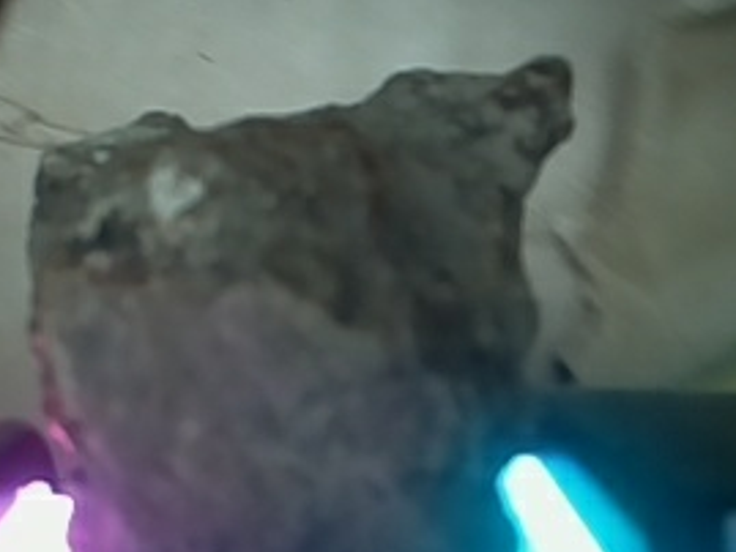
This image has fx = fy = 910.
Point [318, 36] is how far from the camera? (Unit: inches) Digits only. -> 5.5
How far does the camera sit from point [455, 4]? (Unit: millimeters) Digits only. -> 141
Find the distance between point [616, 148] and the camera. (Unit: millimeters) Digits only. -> 144
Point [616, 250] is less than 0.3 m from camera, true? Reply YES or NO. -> YES
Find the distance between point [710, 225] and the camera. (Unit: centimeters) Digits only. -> 14.7
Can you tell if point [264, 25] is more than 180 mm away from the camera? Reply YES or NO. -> NO
